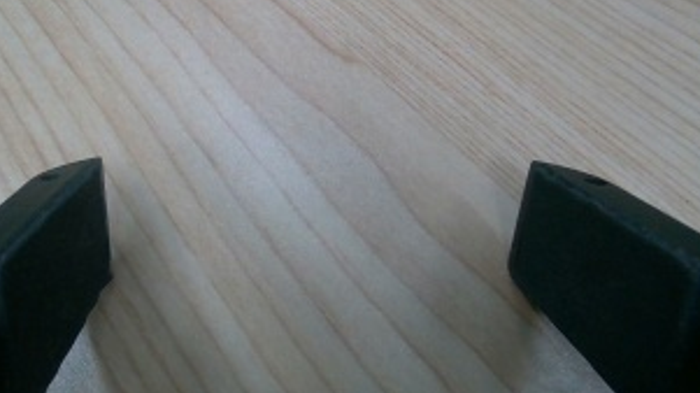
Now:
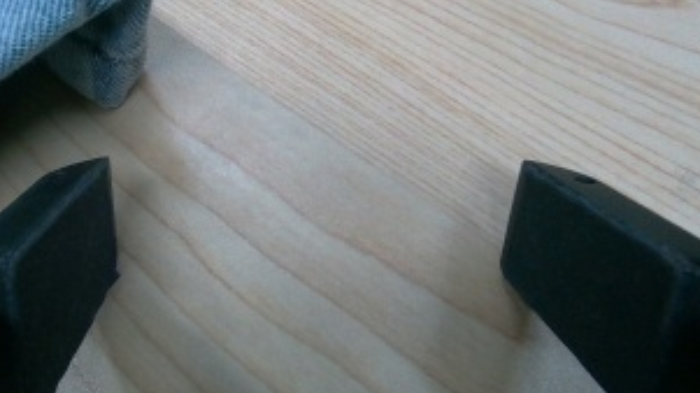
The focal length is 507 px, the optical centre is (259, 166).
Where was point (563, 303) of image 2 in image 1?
on the gripper
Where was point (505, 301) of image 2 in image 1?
moved
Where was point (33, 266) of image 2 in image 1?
on the gripper
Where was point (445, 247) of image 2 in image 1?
moved
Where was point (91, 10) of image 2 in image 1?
moved
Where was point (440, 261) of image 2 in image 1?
moved
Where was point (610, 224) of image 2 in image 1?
on the gripper
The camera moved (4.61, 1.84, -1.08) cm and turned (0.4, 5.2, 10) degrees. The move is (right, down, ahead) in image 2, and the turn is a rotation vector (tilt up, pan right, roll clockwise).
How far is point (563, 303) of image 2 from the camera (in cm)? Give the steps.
Same point in image 1: it moves with the camera, so can't triangulate
Depth: about 7.5 cm
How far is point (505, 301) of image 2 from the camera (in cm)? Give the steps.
Same point in image 1: it moved, so can't triangulate
Depth: about 9.8 cm
